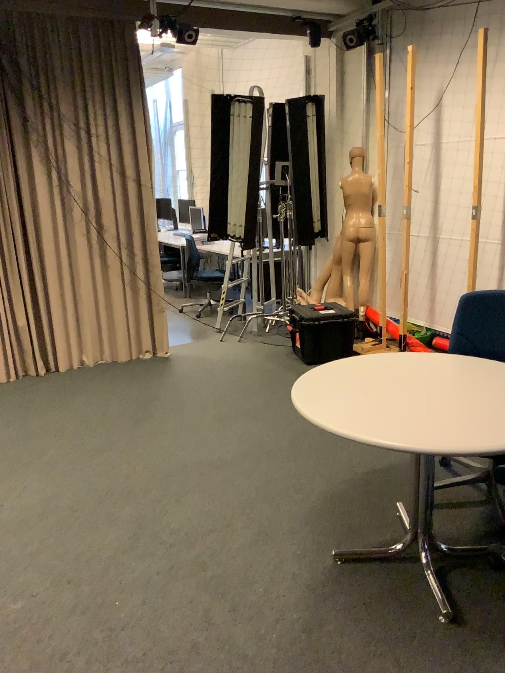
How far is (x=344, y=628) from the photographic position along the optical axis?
6.31ft

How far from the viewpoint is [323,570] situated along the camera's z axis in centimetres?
221

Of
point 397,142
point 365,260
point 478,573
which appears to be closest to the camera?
point 478,573

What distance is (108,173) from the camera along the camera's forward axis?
4578 millimetres

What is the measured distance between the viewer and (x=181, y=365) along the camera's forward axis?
475cm

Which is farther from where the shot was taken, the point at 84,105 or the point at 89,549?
the point at 84,105

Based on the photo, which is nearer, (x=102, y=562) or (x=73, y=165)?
(x=102, y=562)

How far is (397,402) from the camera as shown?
78.1 inches

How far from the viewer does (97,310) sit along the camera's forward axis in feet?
15.7

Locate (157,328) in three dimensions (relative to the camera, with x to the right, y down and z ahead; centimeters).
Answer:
(-83, 0, 495)

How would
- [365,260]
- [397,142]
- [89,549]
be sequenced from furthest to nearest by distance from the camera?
1. [365,260]
2. [397,142]
3. [89,549]

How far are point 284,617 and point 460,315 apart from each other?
158 cm

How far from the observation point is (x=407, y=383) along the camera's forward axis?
2148 millimetres

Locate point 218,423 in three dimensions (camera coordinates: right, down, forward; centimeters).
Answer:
(-21, 61, 360)

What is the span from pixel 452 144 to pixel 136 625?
3853 mm

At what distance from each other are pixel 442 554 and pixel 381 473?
0.71 meters

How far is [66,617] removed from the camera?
2018 mm

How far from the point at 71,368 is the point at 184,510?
249 cm

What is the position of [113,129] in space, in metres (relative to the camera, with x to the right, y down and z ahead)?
(-1.12, -1.62, 4.53)

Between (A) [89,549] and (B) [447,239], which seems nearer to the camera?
(A) [89,549]

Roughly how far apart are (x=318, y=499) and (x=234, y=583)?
0.69 meters

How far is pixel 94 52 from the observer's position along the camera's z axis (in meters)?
4.36

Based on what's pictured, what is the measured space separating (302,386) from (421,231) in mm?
3150
